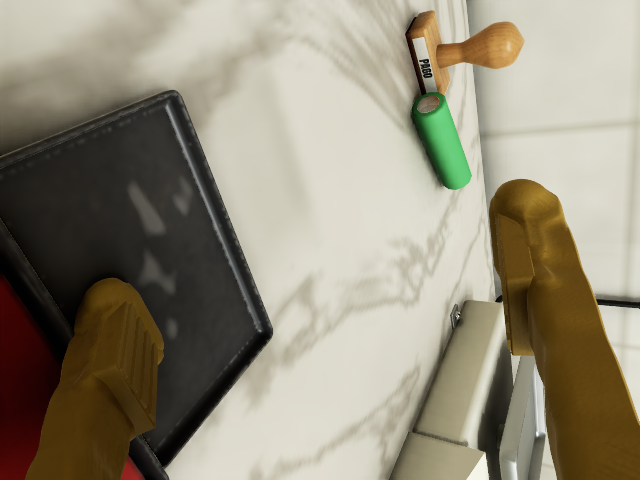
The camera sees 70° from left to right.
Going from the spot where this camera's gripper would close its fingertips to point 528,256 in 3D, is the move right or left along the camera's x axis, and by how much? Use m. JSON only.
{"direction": "right", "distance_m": 0.046}

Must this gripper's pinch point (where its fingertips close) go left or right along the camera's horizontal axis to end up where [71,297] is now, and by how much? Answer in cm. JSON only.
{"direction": "left", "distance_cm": 7.0}

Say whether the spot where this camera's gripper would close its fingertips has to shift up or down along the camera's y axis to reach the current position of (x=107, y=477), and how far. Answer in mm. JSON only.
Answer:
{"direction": "down", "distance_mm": 37}

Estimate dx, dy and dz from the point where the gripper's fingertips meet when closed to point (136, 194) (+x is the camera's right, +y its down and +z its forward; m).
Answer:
(-0.058, -0.024, 0.014)

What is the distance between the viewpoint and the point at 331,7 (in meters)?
0.252

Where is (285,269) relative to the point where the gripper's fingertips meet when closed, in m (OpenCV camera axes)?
(-0.015, 0.005, 0.088)

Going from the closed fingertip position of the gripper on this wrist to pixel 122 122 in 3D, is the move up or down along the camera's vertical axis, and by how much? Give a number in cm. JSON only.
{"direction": "up", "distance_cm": 4.6}

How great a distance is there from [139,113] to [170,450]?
4.53 inches

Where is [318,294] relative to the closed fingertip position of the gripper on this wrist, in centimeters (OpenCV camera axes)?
(0.1, 2.1, 11.5)

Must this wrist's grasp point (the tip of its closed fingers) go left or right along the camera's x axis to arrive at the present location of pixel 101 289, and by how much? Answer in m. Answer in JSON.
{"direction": "left", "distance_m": 0.058}

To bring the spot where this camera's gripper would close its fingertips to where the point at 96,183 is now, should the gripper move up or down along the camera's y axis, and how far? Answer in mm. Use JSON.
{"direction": "up", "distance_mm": 26}

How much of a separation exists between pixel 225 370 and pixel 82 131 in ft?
0.346

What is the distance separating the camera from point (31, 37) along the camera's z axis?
0.405 ft

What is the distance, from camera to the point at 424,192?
1.265ft

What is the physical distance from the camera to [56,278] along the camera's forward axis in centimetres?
12.8

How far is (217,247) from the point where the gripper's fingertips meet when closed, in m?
0.060

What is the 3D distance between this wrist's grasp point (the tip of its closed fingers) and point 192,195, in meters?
0.062

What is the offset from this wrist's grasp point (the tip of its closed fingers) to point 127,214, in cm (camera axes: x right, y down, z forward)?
(-6.0, -1.7, 1.1)

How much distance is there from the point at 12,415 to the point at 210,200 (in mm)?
92

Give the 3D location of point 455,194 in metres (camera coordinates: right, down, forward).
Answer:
(0.136, -0.046, 0.462)
